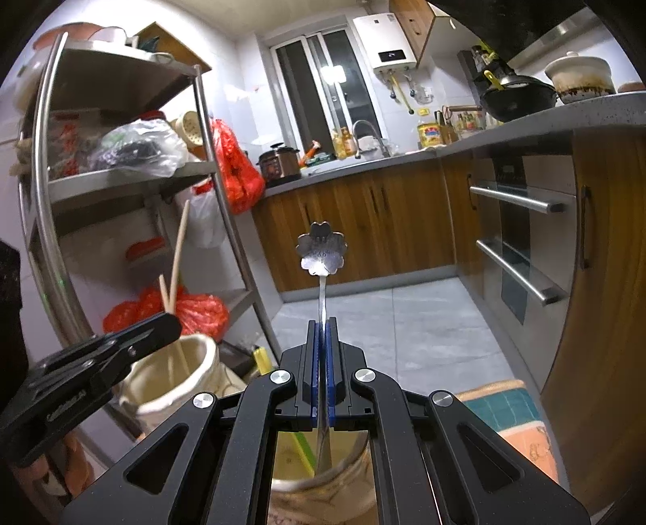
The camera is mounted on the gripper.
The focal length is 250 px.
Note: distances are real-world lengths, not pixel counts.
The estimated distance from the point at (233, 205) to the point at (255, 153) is 27.5 in.
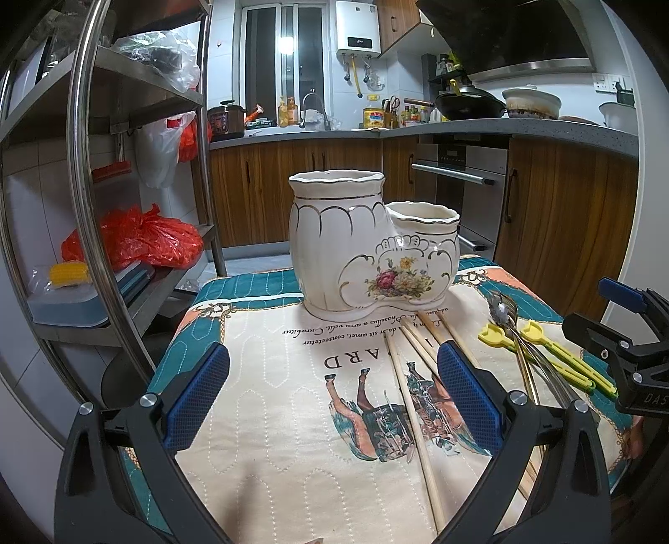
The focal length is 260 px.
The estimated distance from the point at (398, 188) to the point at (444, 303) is 47.4 in.
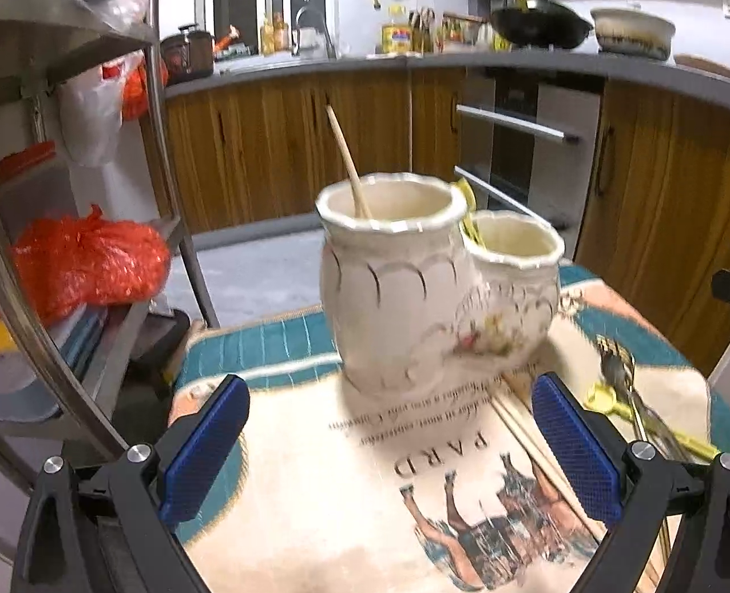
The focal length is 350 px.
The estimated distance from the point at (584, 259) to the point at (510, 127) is 14.6 in.
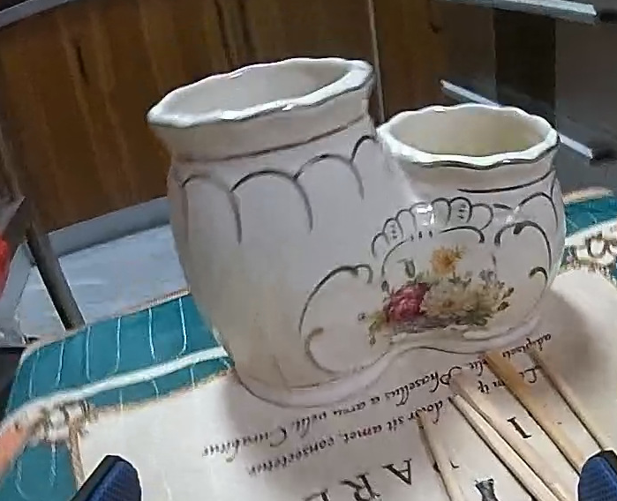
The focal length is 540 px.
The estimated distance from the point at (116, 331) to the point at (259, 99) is 6.1 in.
